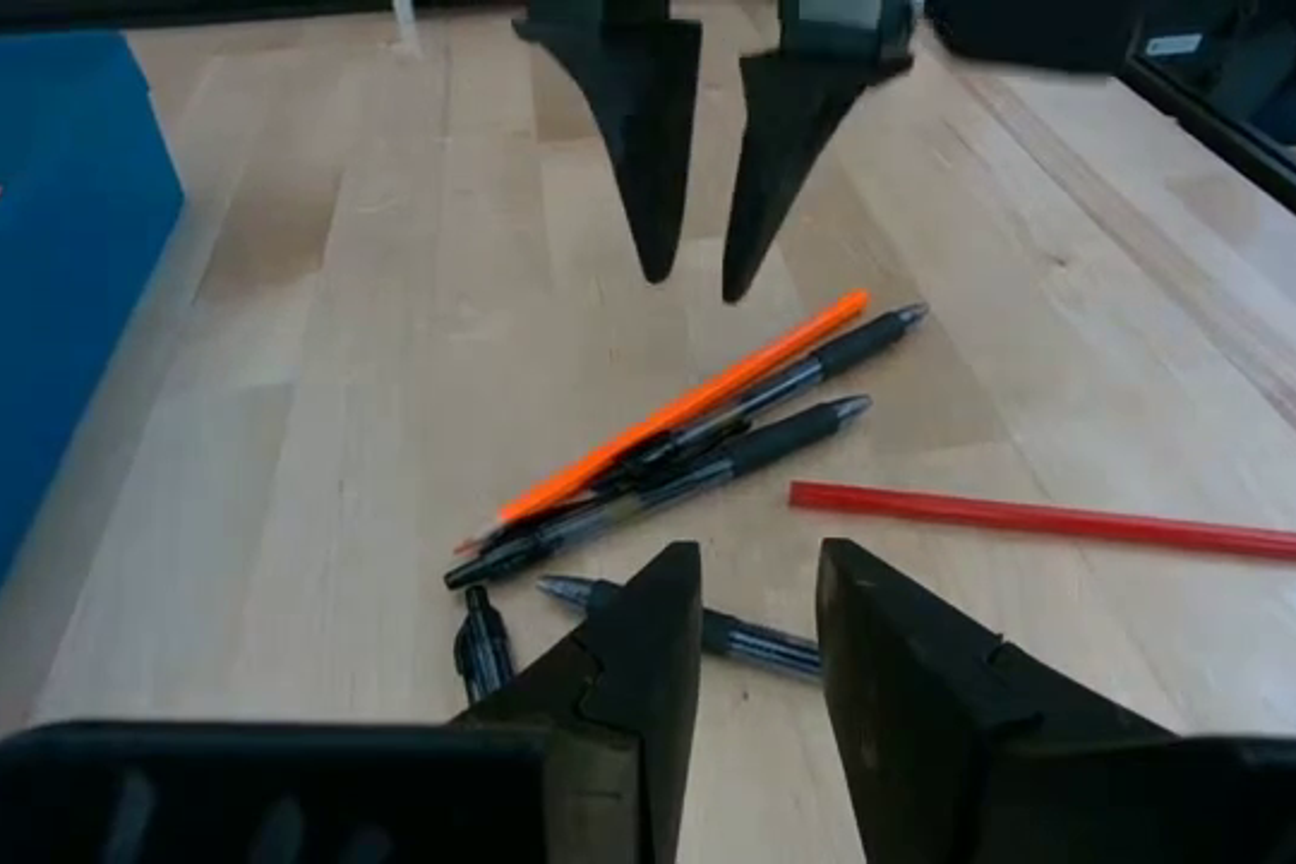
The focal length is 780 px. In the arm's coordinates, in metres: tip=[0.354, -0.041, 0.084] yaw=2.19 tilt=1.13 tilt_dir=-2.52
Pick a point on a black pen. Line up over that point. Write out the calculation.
Black pen: at (788, 435)
Going straight down, the gripper lands at: (742, 810)
Offset right in the picture: about 0.018 m
Offset up in the picture: about 0.108 m
Picture right, in the arm's axes = (cos(yaw), sin(yaw)) = (cos(2.19), sin(2.19)) = (-0.580, 0.814)
Picture up, in the arm's axes = (-sin(yaw), cos(yaw)) = (-0.814, -0.580)
Move = offset right * picture right + offset up * picture up = 0.018 * (-0.580, 0.814) + 0.108 * (-0.814, -0.580) = (-0.098, -0.048) m
Goal = tip + move = (0.354, -0.041) + (-0.098, -0.048) = (0.256, -0.089) m
Distance to move = sqrt((-0.098)^2 + (-0.048)^2) = 0.109 m
Lined up before moving (within 0.02 m)? 0.109 >= 0.02, so no
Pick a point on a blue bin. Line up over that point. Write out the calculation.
Blue bin: at (56, 166)
Going straight down, the gripper lands at: (742, 810)
Offset right in the picture: about -0.215 m
Offset up in the picture: about 0.173 m
Picture right, in the arm's axes = (cos(yaw), sin(yaw)) = (cos(2.19), sin(2.19)) = (-0.580, 0.814)
Picture up, in the arm's axes = (-sin(yaw), cos(yaw)) = (-0.814, -0.580)
Move = offset right * picture right + offset up * picture up = -0.215 * (-0.580, 0.814) + 0.173 * (-0.814, -0.580) = (-0.016, -0.275) m
Goal = tip + move = (0.354, -0.041) + (-0.016, -0.275) = (0.338, -0.316) m
Distance to move = sqrt((-0.016)^2 + (-0.275)^2) = 0.275 m
Lined up before moving (within 0.02 m)? 0.275 >= 0.02, so no
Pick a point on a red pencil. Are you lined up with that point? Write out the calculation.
Red pencil: at (819, 495)
Going straight down, the gripper lands at: (742, 810)
Offset right in the picture: about 0.026 m
Offset up in the picture: about 0.088 m
Picture right, in the arm's axes = (cos(yaw), sin(yaw)) = (cos(2.19), sin(2.19)) = (-0.580, 0.814)
Picture up, in the arm's axes = (-sin(yaw), cos(yaw)) = (-0.814, -0.580)
Move = offset right * picture right + offset up * picture up = 0.026 * (-0.580, 0.814) + 0.088 * (-0.814, -0.580) = (-0.087, -0.030) m
Goal = tip + move = (0.354, -0.041) + (-0.087, -0.030) = (0.267, -0.071) m
Distance to move = sqrt((-0.087)^2 + (-0.030)^2) = 0.092 m
Lined up (within 0.02 m)? 0.092 >= 0.02, so no
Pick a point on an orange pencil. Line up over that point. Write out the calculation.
Orange pencil: at (565, 483)
Going straight down, the gripper lands at: (742, 810)
Offset right in the picture: about -0.049 m
Offset up in the picture: about 0.091 m
Picture right, in the arm's axes = (cos(yaw), sin(yaw)) = (cos(2.19), sin(2.19)) = (-0.580, 0.814)
Picture up, in the arm's axes = (-sin(yaw), cos(yaw)) = (-0.814, -0.580)
Move = offset right * picture right + offset up * picture up = -0.049 * (-0.580, 0.814) + 0.091 * (-0.814, -0.580) = (-0.046, -0.093) m
Goal = tip + move = (0.354, -0.041) + (-0.046, -0.093) = (0.308, -0.134) m
Distance to move = sqrt((-0.046)^2 + (-0.093)^2) = 0.104 m
Lined up before moving (within 0.02 m)? 0.104 >= 0.02, so no
